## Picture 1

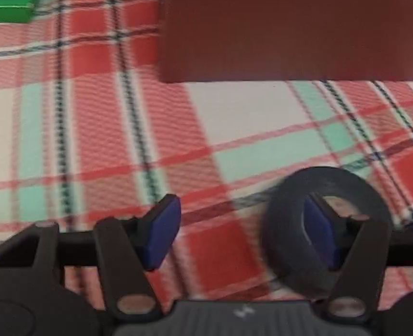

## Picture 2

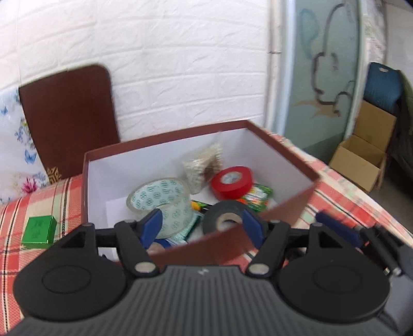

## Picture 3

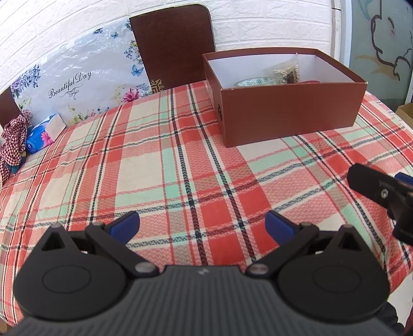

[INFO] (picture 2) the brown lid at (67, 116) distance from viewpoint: 32.3 centimetres
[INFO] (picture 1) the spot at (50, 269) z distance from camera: 7.7 centimetres
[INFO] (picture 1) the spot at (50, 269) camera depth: 7.7 centimetres
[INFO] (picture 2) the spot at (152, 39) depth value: 35.5 centimetres
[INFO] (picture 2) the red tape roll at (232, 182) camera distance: 31.6 centimetres
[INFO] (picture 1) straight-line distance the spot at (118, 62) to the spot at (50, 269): 20.9 centimetres
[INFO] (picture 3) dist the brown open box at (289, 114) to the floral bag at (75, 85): 56.8 centimetres
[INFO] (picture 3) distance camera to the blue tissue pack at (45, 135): 42.7 centimetres
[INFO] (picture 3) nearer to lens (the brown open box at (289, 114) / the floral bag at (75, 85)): the brown open box
